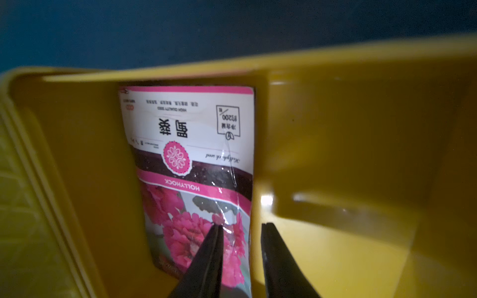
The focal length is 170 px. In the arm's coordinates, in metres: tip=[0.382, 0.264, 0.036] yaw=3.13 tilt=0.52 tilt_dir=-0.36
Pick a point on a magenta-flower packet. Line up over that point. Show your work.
Magenta-flower packet: at (189, 125)
Going straight down, the gripper lands at: (252, 229)
Offset right in the image: about -0.035 m
Offset up in the image: about 0.059 m
Image right, in the arm's axes = (cos(yaw), sin(yaw)) = (cos(3.13), sin(3.13)) = (-1.000, 0.012)
Image up, in the arm's axes = (-sin(yaw), cos(yaw)) = (-0.012, -1.000)
Move = offset right * image right + offset up * image up = -0.035 * (-1.000, 0.012) + 0.059 * (-0.012, -1.000) = (0.034, -0.059) m
Goal = tip + move = (0.382, 0.264) + (0.034, -0.059) = (0.416, 0.205) m
Length of the move = sqrt(0.034^2 + (-0.059)^2) = 0.068 m
Already lined up (within 0.02 m)? 0.068 >= 0.02, so no
